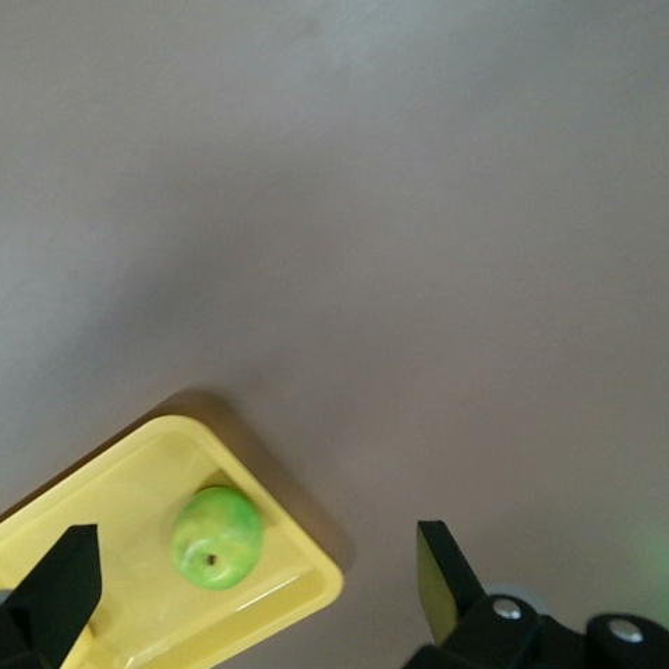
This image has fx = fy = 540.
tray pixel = x=291, y=591
